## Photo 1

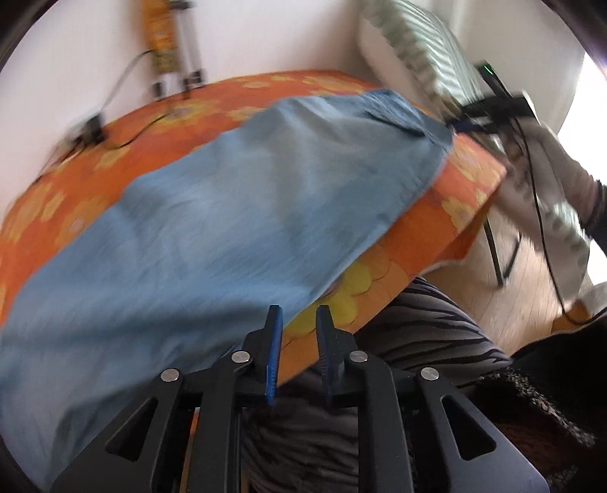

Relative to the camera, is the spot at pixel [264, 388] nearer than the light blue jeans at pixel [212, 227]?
yes

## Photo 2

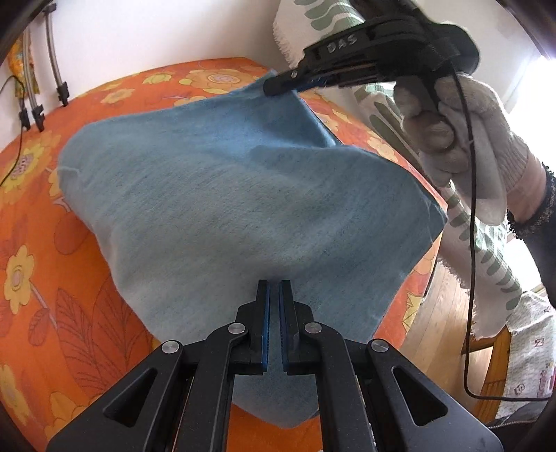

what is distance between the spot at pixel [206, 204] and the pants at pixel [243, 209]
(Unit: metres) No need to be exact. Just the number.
0.02

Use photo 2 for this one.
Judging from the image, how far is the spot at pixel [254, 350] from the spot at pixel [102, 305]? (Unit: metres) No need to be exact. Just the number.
0.13

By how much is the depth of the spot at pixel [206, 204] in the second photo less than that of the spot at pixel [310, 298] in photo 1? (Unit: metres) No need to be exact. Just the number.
0.04

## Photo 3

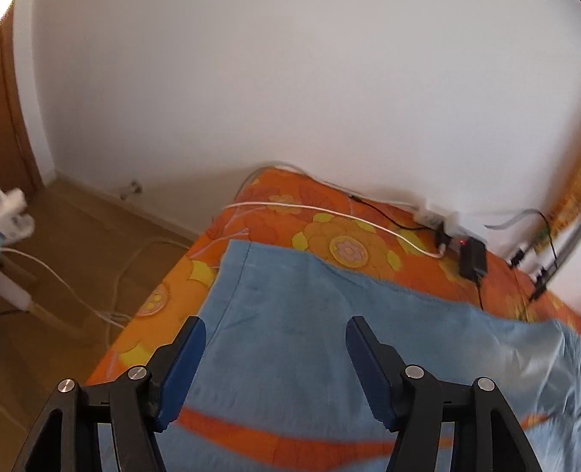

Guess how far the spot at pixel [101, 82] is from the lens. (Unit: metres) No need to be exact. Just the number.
0.50

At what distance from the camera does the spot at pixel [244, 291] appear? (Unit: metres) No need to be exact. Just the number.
0.30

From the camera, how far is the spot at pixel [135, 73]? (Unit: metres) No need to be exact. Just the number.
0.46

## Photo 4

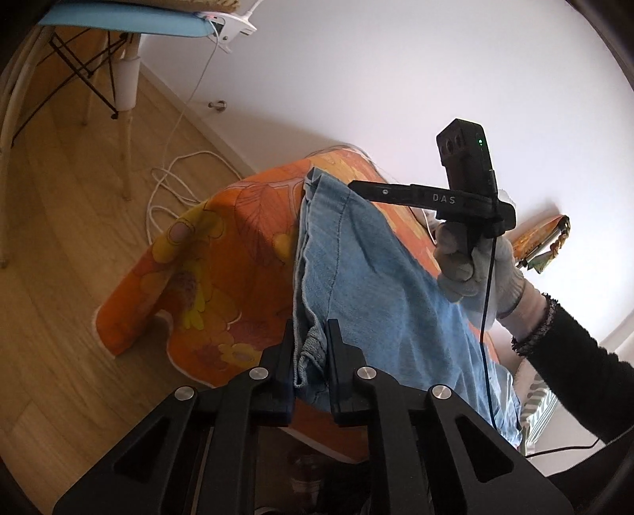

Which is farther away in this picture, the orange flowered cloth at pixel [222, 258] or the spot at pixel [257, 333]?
spot at pixel [257, 333]

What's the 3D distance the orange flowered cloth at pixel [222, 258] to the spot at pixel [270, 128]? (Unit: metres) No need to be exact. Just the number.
0.70

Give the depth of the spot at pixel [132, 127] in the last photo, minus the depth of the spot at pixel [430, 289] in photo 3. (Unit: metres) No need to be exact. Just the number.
0.17

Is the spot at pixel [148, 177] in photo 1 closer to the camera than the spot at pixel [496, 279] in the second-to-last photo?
yes

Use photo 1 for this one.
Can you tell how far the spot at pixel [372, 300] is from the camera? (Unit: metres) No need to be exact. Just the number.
0.17

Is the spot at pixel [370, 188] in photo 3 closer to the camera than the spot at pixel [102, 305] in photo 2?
no

